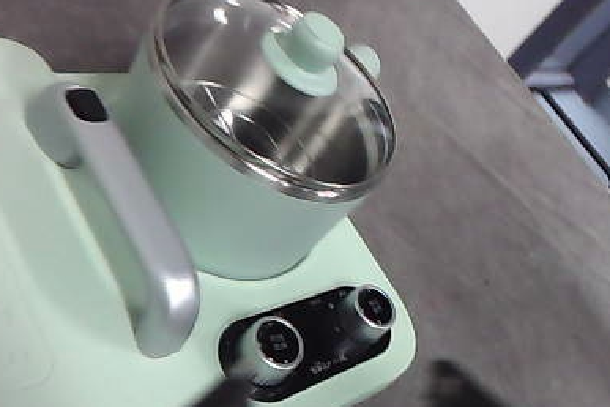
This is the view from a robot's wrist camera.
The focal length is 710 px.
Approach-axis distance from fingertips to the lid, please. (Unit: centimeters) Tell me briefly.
About 29.8cm along the axis.
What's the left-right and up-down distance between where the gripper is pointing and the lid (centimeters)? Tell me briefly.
Translate 4.6cm to the left and 0.2cm up.
